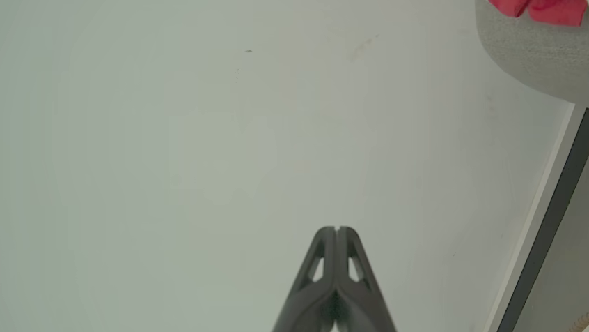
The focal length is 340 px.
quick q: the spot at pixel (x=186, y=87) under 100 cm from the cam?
Yes.
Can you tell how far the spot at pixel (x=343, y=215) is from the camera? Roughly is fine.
About 61 cm.
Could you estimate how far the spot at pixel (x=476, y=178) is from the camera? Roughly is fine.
About 57 cm.
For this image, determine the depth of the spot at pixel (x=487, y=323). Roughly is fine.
About 67 cm.
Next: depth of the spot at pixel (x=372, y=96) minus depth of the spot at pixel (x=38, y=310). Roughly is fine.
About -19 cm.
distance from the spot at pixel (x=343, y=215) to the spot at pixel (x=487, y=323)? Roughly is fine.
About 44 cm.
